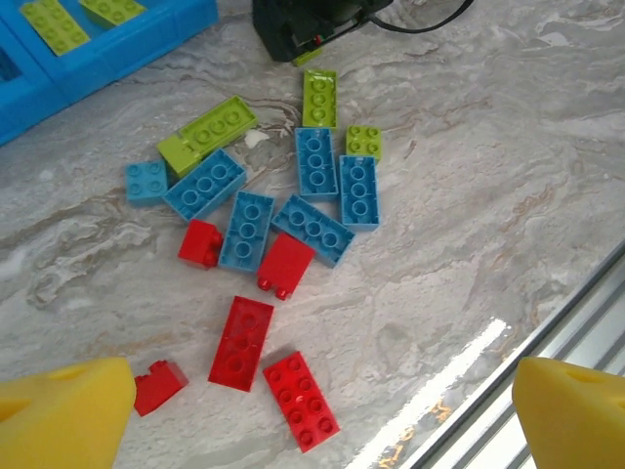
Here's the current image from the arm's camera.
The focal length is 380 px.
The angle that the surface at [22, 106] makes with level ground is 85 deg.
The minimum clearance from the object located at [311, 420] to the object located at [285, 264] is 4.0 centimeters.
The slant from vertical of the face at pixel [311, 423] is 88 deg.
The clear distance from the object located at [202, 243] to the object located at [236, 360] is 3.0 centimeters.
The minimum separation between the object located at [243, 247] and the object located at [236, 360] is 1.8 centimeters.
